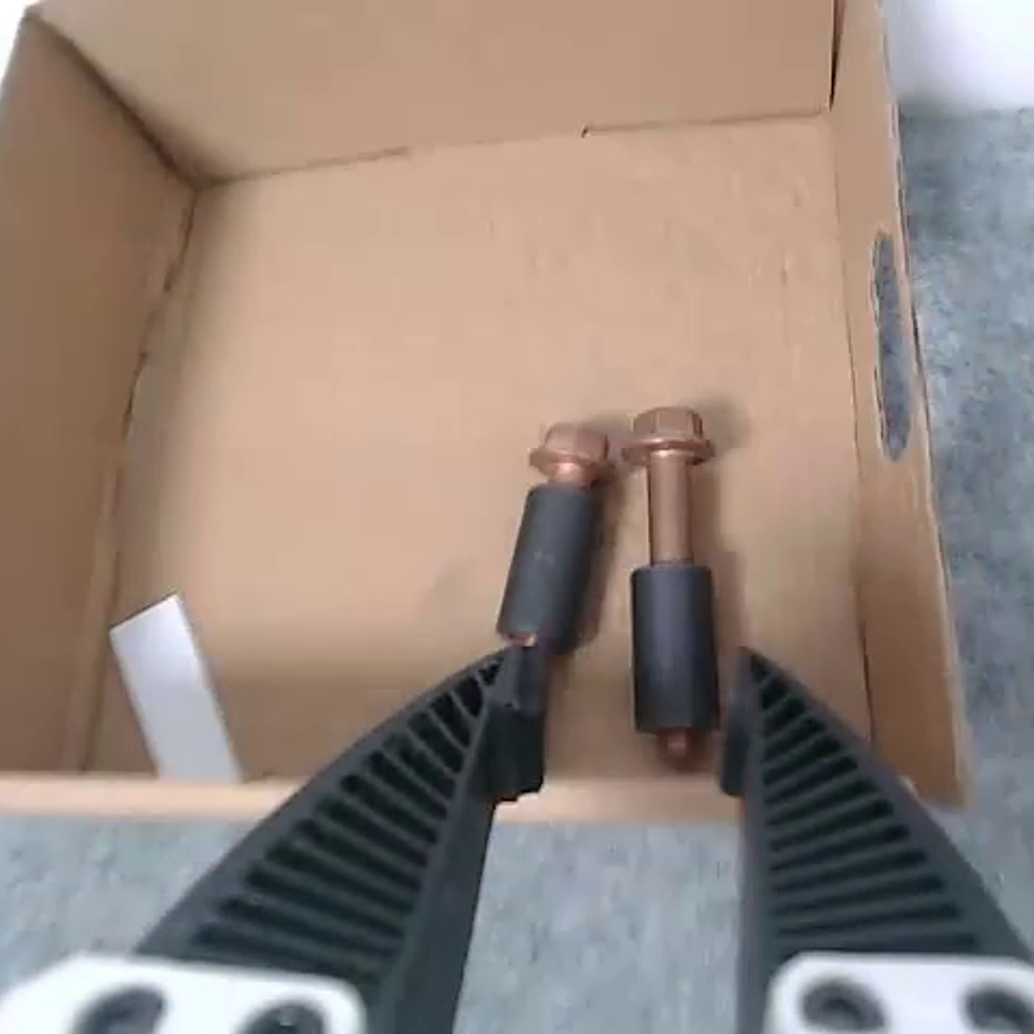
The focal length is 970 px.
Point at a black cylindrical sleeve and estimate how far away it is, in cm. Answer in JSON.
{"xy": [673, 625], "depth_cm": 20.3}
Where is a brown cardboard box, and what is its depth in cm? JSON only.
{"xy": [72, 367], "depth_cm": 23.3}
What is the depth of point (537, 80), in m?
0.243
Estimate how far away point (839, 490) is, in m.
0.220
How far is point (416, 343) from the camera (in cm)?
25.0
